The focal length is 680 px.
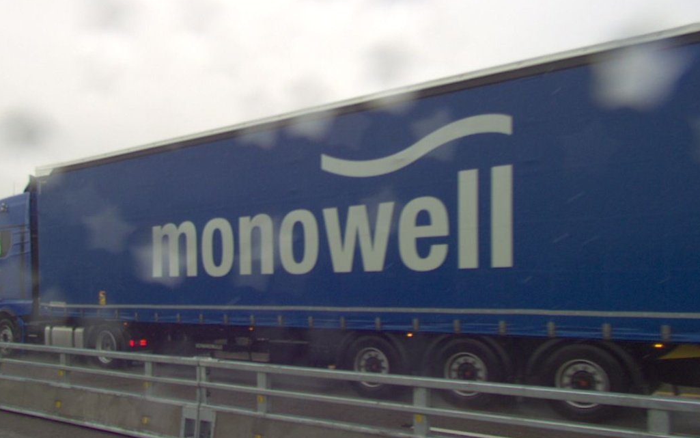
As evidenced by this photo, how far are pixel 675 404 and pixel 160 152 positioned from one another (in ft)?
30.2

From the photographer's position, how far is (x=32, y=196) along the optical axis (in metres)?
13.9

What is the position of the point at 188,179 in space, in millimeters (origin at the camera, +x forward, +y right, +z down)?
(11081, -2668, -652)

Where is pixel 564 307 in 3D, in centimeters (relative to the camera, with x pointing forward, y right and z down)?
(795, 230, 96)

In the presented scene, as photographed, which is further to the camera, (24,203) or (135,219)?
(24,203)

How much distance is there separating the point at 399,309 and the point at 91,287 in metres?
6.49

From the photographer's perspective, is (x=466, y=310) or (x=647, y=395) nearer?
(x=647, y=395)

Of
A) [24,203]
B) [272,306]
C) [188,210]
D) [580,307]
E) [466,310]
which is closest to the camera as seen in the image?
[580,307]

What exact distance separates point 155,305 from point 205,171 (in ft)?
8.17

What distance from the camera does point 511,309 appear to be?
8254mm

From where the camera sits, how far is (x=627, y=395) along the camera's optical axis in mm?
4291

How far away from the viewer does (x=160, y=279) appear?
37.0 feet

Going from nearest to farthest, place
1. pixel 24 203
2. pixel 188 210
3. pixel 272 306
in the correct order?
pixel 272 306 → pixel 188 210 → pixel 24 203

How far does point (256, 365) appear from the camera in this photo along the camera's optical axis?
18.9ft

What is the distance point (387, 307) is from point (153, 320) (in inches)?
171

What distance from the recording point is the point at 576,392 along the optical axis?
14.6ft

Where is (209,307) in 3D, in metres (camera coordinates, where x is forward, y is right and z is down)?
(10.74, -2.26, 1.37)

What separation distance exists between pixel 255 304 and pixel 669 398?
6871 millimetres

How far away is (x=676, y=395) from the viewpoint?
163 inches

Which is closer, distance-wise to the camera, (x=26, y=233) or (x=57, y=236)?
(x=57, y=236)

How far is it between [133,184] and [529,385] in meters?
9.01

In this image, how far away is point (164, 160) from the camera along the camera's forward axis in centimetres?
1146

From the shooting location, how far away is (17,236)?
14083 mm
